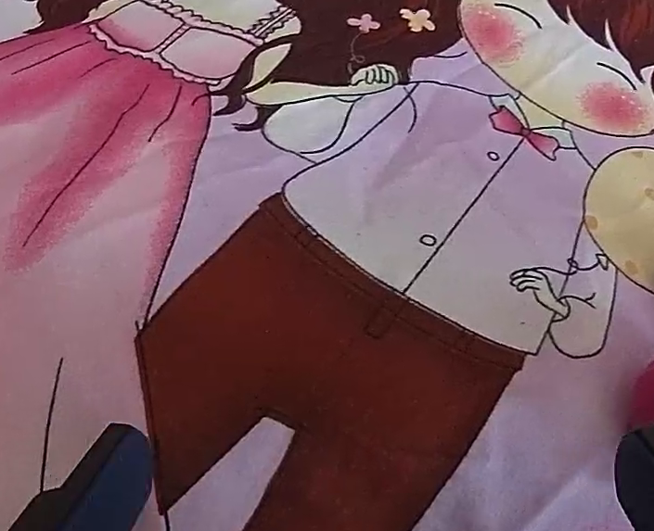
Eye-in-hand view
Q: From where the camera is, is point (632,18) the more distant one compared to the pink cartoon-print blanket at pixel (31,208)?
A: Yep
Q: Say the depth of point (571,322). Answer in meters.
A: Looks like 0.150m.
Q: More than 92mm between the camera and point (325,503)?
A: Yep
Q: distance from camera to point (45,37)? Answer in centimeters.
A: Roughly 17.4cm.
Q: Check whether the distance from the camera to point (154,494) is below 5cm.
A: Nope
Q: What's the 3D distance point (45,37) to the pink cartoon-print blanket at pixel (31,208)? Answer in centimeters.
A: Around 7.5cm.
